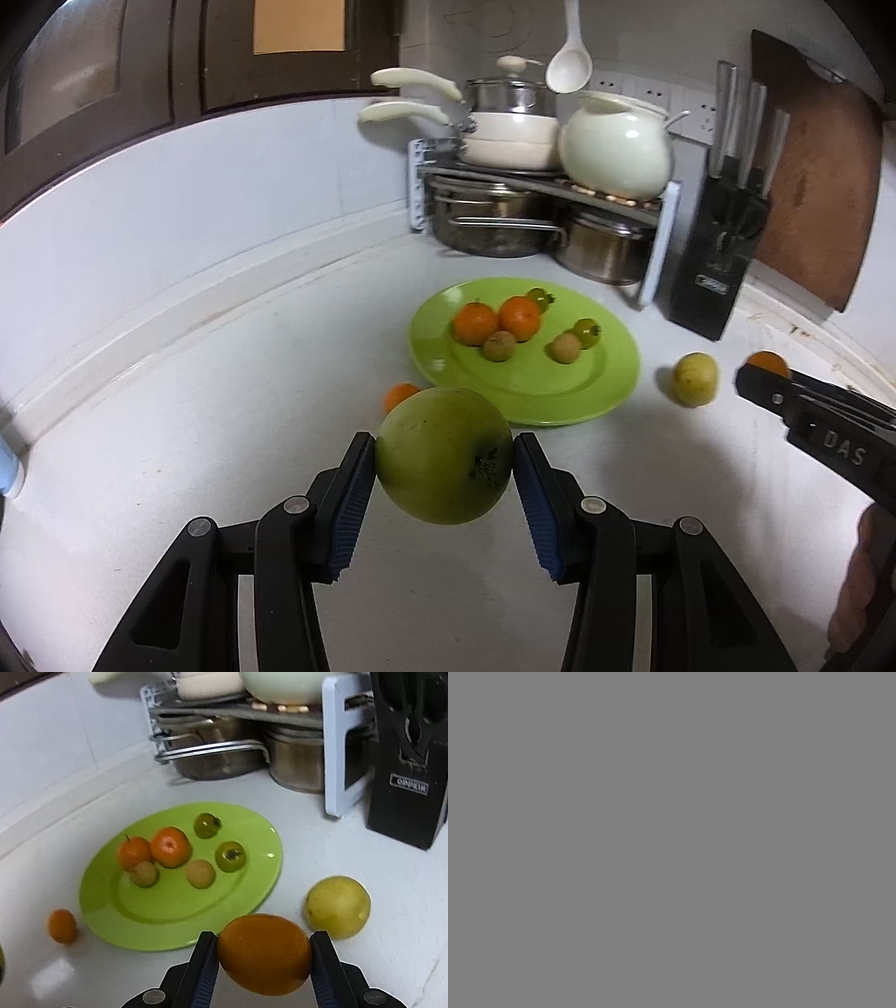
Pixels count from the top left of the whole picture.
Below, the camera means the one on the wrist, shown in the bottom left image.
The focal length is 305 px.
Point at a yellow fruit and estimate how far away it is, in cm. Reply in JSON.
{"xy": [337, 907], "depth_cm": 21.0}
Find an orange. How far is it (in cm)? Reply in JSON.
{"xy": [266, 955], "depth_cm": 10.3}
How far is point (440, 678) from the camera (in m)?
0.17
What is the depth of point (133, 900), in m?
0.28
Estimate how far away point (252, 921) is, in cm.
11.2
